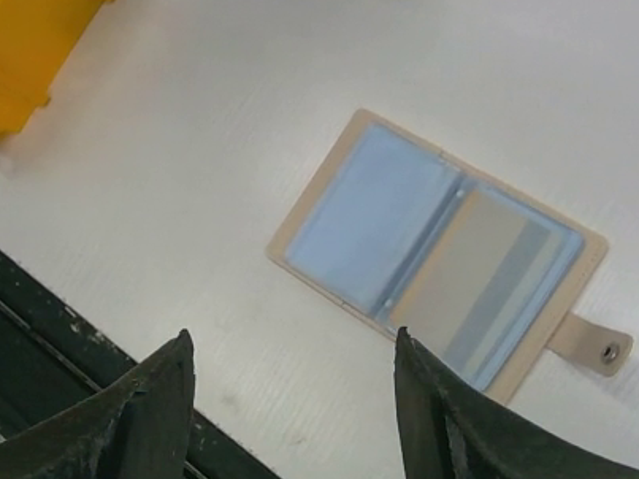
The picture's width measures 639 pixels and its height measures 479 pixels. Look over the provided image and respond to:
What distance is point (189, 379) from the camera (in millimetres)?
142

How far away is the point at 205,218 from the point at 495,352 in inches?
7.58

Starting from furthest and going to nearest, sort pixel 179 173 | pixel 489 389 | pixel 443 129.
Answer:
pixel 179 173 > pixel 443 129 > pixel 489 389

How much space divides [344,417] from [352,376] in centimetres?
2.3

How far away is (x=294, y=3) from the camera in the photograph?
1.326 feet

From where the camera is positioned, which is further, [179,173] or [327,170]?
[179,173]

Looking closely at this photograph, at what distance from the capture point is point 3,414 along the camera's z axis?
0.41m

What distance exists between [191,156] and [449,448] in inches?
13.56

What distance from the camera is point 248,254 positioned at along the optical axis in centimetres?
37.9

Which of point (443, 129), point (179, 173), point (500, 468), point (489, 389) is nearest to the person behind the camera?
point (500, 468)

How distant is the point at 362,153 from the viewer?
0.37 m

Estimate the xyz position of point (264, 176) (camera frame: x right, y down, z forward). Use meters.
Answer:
(-0.034, -0.038, 0.386)

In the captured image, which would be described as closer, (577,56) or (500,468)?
(500,468)

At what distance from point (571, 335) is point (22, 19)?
0.38m

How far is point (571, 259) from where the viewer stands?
1.052ft

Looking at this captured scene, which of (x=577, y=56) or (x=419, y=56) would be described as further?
(x=419, y=56)

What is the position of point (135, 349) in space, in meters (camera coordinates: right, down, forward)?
(-0.116, 0.070, 0.390)

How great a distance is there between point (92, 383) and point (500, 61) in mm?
317

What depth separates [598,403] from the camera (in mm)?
304

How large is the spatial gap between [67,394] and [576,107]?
13.93 inches

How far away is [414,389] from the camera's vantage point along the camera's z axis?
117 mm

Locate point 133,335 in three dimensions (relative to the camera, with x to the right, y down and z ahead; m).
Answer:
(-0.118, 0.061, 0.393)

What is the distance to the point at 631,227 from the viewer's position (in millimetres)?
316
